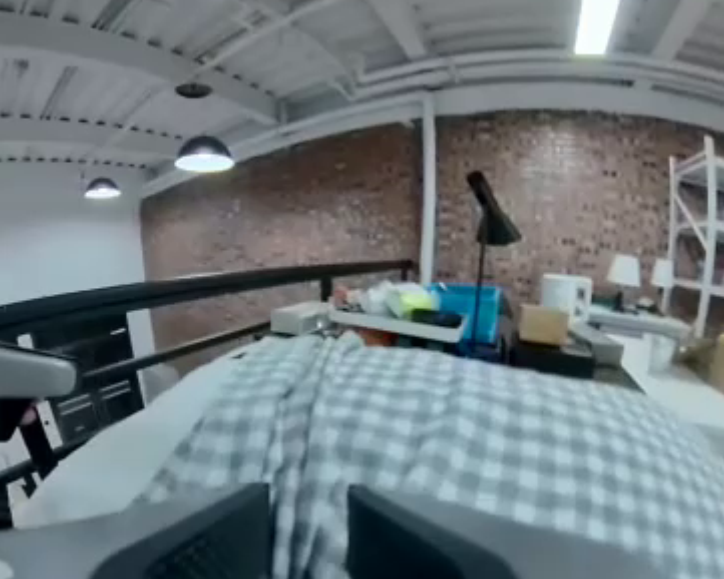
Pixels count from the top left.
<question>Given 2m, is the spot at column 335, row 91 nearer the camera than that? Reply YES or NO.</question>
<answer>NO.</answer>
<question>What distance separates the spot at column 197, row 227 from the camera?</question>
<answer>4.51m.</answer>
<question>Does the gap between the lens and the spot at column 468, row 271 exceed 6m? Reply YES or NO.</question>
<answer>NO.</answer>
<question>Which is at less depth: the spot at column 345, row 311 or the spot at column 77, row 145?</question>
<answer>The spot at column 345, row 311.</answer>
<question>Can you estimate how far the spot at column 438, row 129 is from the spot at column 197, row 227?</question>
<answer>3.81m.</answer>
